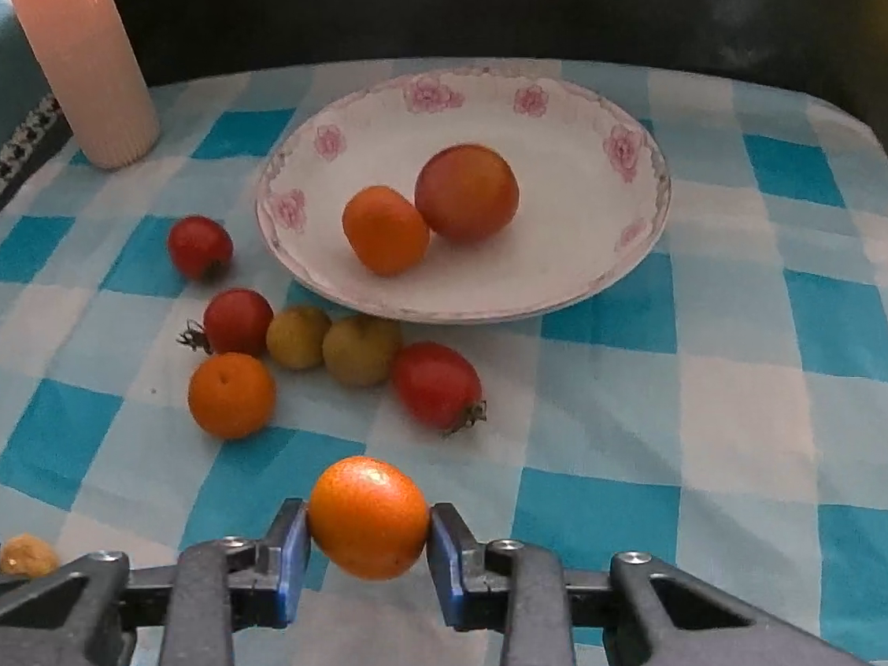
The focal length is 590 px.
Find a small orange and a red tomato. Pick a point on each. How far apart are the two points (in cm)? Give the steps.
Small orange: at (232, 392), depth ≈ 20.7 cm
Red tomato: at (438, 385), depth ≈ 19.6 cm
Offset across the image ≈ 7.2 cm
Depth offset = 20.7 - 19.6 = 1.1 cm
Total distance = sqrt(offset across the image^2 + depth offset^2) = sqrt(7.2^2 + 1.1^2) = 7.3 cm
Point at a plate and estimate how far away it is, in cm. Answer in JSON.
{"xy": [595, 186], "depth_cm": 24.9}
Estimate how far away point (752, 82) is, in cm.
28.4
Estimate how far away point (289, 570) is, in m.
0.10
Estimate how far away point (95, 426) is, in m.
0.24
